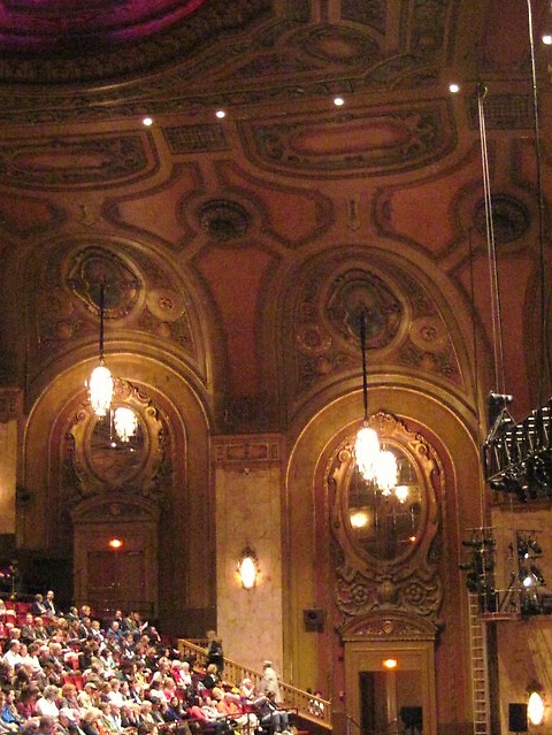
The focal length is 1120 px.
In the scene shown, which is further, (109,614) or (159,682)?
(109,614)

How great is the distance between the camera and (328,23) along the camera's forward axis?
15.0m

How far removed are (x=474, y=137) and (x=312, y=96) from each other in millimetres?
2661

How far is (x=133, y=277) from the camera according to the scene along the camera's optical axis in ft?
71.9

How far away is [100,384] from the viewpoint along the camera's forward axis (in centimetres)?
1768

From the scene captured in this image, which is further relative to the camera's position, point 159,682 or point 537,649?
point 537,649

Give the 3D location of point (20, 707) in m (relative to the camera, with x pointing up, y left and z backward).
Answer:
(-3.57, 2.69, -11.53)

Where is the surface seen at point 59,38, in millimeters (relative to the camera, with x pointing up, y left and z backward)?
(4792, 3169, -16640)

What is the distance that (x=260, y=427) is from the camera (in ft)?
72.1

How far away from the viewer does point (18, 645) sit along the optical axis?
14.6 metres

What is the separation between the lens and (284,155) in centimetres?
1866

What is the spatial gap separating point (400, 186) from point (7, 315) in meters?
8.11

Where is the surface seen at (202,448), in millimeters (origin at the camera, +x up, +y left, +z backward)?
(-1619, 1467, -22424)

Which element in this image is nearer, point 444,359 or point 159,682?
point 159,682

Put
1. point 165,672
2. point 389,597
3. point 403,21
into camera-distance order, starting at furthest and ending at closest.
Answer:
1. point 389,597
2. point 165,672
3. point 403,21

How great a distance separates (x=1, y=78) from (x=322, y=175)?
5.59 meters

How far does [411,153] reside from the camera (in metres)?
18.4

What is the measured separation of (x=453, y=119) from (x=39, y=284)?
903cm

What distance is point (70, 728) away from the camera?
11.7 metres

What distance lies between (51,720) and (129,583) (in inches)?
455

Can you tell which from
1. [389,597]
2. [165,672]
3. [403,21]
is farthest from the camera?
[389,597]

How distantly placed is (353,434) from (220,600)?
4226 mm

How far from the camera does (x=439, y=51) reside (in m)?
15.4
